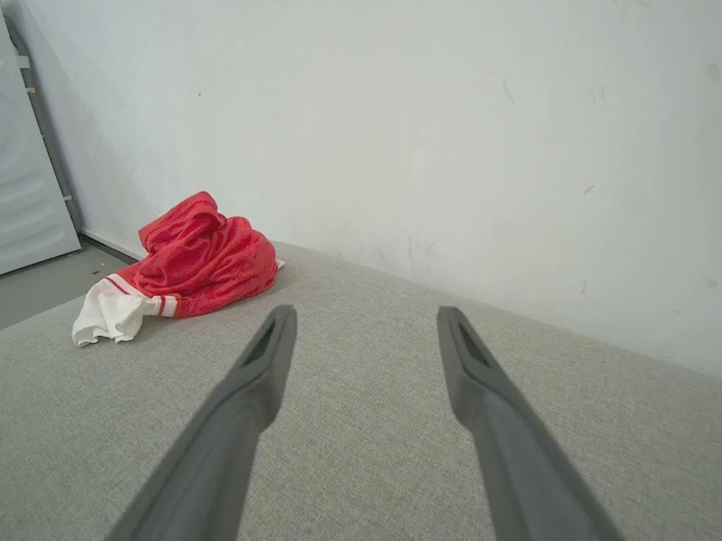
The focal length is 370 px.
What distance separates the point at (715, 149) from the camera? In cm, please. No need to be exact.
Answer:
35 cm
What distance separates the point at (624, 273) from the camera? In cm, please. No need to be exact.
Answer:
44 cm
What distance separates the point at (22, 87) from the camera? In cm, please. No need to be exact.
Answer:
120 cm
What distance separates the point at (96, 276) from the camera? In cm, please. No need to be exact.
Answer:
131 cm
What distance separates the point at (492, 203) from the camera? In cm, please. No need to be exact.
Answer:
51 cm
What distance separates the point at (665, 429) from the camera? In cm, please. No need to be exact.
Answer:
26 cm
